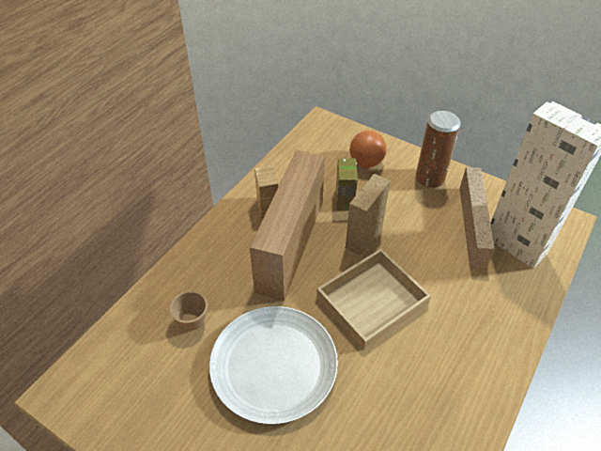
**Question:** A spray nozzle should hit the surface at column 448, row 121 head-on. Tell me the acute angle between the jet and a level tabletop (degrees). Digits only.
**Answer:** 90

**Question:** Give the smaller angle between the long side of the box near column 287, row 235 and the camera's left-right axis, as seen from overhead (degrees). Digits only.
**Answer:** 73

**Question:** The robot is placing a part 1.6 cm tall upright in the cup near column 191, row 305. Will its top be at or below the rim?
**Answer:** yes

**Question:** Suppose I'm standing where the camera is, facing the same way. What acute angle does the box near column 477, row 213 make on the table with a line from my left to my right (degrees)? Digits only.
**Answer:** 85

